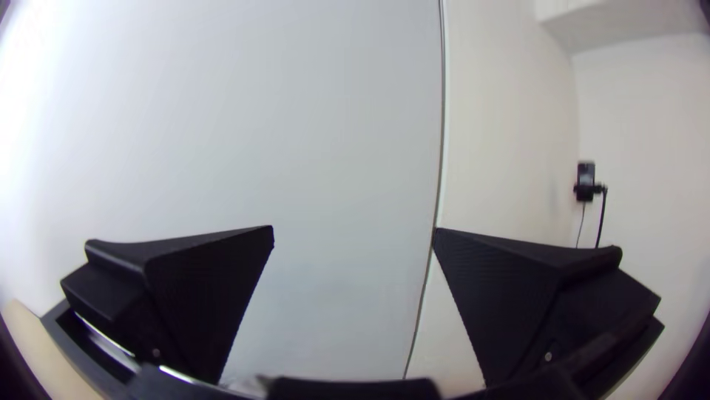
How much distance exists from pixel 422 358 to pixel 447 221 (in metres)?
0.454

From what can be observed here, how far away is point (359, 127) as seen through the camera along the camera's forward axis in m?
0.501

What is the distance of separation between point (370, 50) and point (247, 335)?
2.214 ft

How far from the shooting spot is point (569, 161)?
852mm

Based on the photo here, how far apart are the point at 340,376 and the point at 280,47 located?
0.801m

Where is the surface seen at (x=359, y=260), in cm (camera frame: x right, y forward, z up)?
(1.1, 51.1, -19.2)

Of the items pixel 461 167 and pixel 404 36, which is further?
pixel 461 167

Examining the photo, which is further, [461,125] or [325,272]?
[461,125]

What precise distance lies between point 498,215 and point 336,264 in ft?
1.629

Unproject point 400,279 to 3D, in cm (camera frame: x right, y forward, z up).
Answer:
(10.9, 54.9, -25.9)

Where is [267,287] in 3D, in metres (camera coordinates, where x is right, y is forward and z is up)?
(-0.172, 0.447, -0.237)

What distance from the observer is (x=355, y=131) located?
0.498 metres

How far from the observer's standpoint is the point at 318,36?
463mm

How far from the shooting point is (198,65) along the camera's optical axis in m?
0.386

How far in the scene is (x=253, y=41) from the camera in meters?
0.420

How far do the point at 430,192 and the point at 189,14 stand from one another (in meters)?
0.659

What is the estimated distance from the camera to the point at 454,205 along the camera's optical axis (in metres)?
0.592

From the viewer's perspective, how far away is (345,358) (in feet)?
1.677

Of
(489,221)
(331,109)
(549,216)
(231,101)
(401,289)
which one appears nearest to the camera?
(231,101)

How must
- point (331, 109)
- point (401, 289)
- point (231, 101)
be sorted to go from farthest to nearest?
point (401, 289) > point (331, 109) > point (231, 101)

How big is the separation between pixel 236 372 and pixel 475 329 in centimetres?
64.5

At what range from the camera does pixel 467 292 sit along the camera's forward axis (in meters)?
0.077

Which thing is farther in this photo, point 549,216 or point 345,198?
point 549,216
